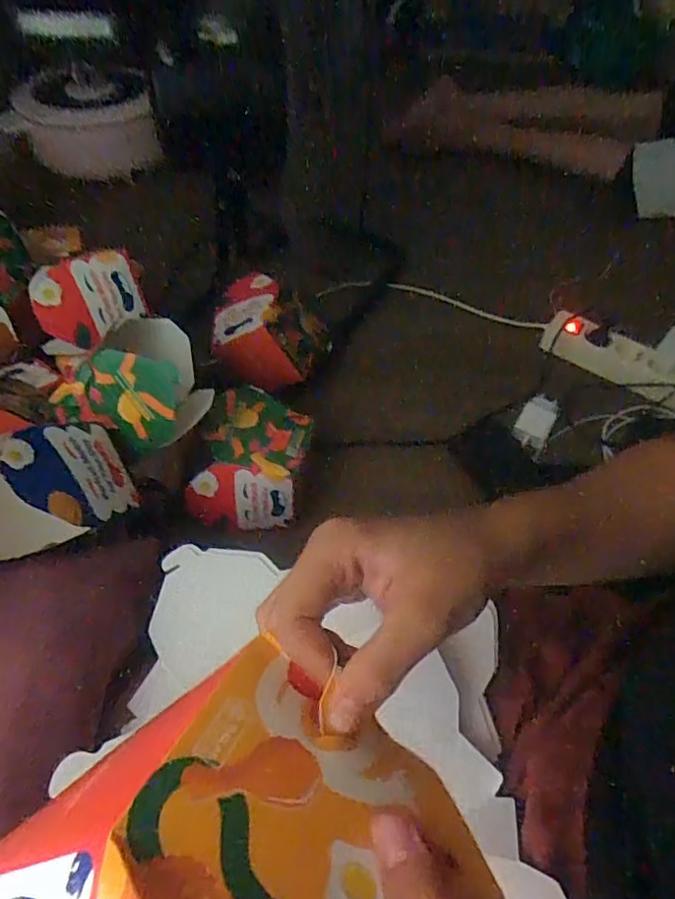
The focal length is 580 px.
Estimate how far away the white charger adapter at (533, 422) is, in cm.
73.7
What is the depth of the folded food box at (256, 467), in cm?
61.9
